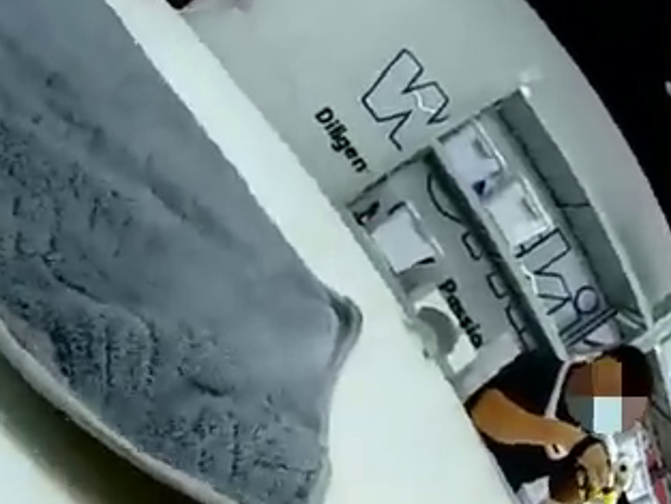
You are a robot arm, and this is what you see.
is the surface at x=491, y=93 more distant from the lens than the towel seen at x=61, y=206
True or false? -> true
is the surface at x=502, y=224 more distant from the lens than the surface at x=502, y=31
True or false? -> false
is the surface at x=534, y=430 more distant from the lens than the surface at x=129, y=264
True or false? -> true
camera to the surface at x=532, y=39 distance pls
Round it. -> roughly 9 ft
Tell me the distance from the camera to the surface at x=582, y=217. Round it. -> roughly 8 ft
